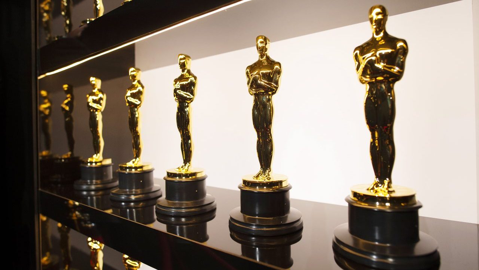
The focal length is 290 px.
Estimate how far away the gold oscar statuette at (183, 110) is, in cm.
70.4
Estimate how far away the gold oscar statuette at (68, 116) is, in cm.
104.2
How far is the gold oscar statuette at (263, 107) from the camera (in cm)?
56.6
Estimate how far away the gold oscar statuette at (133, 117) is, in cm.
80.2
